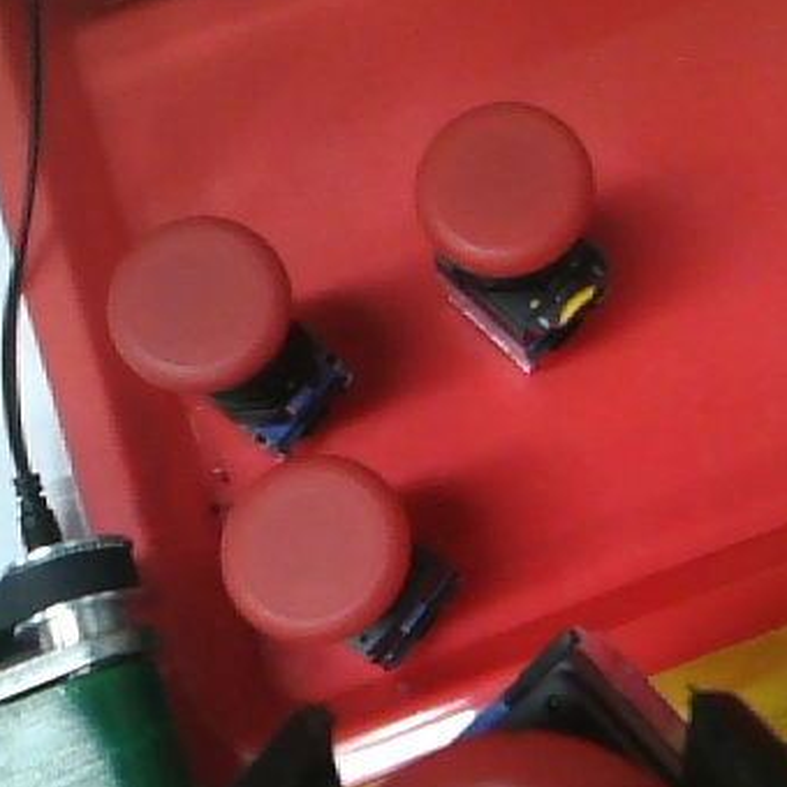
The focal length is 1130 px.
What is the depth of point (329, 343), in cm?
31.2
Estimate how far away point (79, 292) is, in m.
0.293
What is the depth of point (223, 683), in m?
0.270
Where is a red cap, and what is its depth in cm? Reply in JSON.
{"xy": [503, 172], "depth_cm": 24.1}
